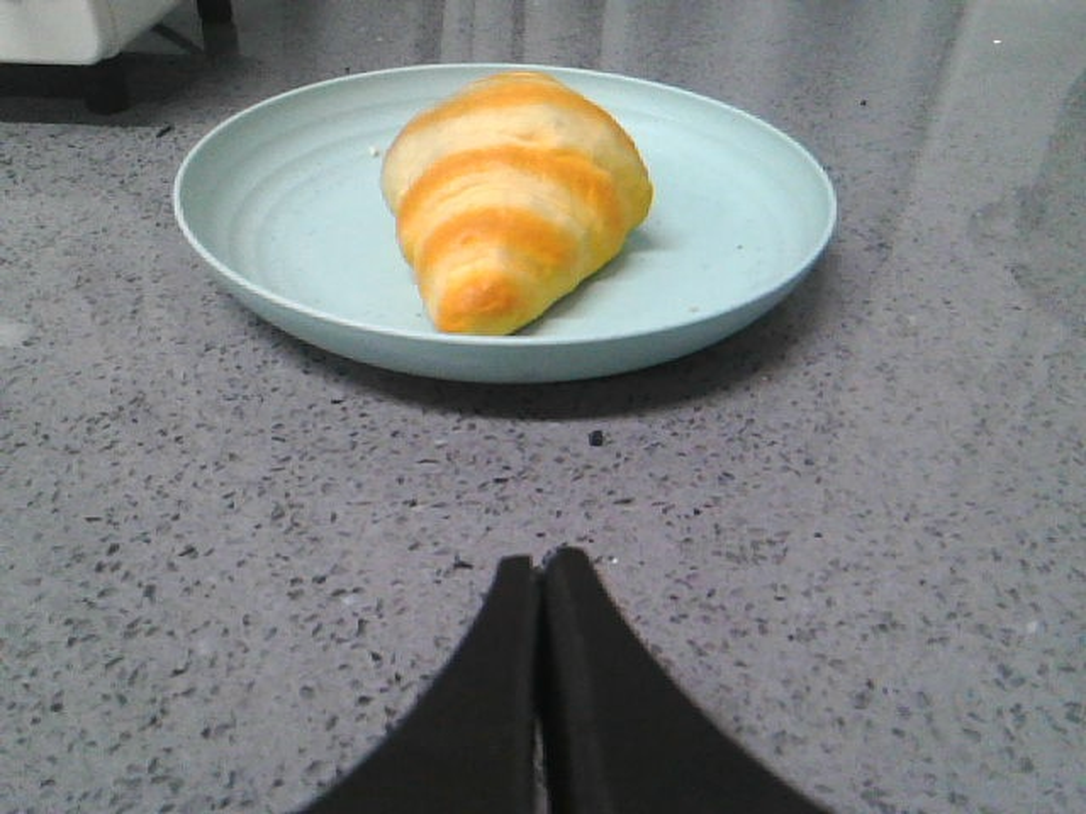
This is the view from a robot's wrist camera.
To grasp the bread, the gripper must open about 3.0 inches.
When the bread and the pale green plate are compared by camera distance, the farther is the pale green plate.
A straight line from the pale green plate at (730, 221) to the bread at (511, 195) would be 3.7 inches long.
